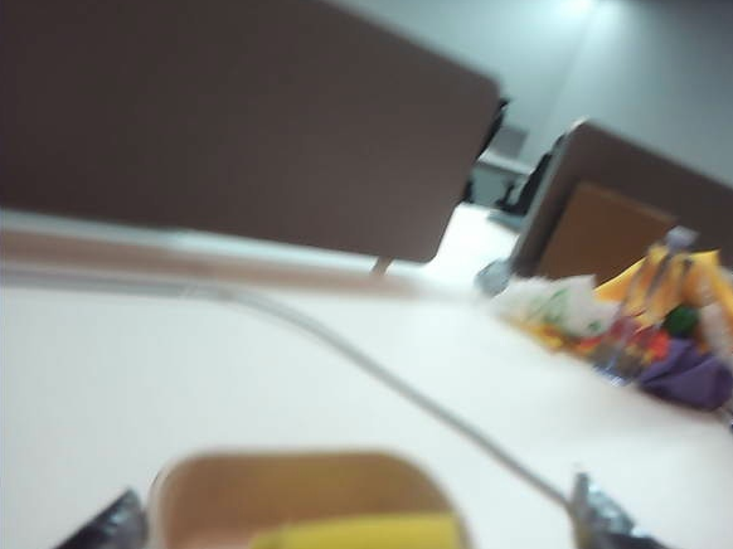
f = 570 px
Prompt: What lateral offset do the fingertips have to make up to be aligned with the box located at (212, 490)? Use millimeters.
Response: Left by 105 mm

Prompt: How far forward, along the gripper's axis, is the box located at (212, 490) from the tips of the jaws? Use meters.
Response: 0.162 m

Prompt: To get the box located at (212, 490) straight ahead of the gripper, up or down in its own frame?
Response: Down

